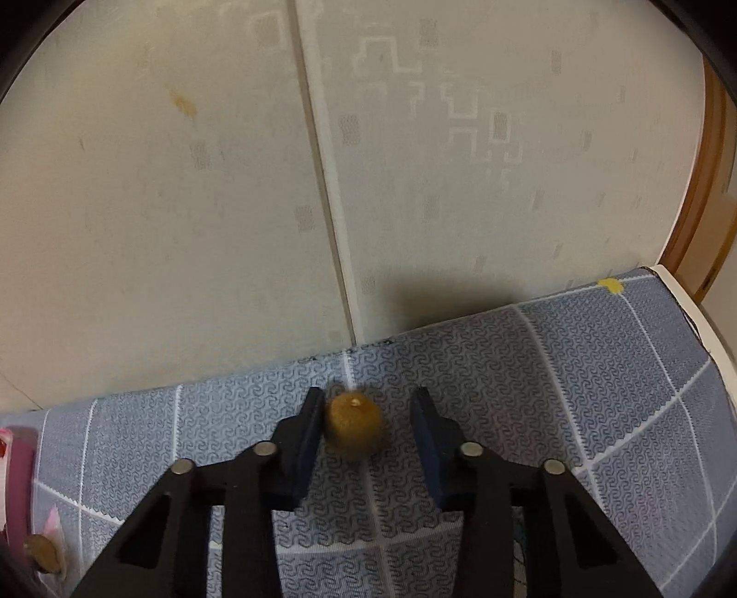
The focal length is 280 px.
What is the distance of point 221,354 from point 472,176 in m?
0.143

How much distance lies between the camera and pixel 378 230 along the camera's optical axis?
0.105m

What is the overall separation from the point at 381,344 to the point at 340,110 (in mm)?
110

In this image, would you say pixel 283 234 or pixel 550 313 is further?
pixel 550 313

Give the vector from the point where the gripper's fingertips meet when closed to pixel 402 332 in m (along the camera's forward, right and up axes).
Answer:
(0.019, 0.018, 0.030)

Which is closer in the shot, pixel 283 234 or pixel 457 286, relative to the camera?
pixel 283 234

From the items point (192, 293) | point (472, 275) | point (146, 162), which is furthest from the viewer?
point (472, 275)

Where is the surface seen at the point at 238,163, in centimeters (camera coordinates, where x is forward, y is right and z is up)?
(7.4, -4.1, 5.0)

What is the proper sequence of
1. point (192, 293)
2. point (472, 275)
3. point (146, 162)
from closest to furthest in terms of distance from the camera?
point (146, 162)
point (192, 293)
point (472, 275)

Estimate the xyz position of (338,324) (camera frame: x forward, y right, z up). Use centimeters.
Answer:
(13.7, -1.3, -0.2)

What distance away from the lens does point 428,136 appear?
8.0cm

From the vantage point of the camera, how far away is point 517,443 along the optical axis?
10.2 centimetres

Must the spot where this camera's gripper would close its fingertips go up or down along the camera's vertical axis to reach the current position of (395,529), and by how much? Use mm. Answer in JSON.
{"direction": "down", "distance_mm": 44}

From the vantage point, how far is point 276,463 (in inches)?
2.90

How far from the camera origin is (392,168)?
87 millimetres

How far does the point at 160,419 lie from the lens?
12.7 centimetres

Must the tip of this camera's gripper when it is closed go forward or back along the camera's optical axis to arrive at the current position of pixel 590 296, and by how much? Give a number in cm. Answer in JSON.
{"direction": "forward", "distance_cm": 1.9}

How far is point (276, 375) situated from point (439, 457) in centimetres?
9.6

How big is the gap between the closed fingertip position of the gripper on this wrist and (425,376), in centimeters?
2.9

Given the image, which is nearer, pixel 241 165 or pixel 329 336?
pixel 241 165

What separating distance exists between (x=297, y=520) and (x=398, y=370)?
8.3 centimetres

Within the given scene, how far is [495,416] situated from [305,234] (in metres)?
0.110

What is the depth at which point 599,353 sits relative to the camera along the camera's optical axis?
121 millimetres

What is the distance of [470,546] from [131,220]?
142 millimetres

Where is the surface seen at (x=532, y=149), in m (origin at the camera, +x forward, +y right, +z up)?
(0.087, 0.069, 0.071)

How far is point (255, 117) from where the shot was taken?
65mm

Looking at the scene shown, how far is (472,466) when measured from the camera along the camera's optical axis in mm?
69
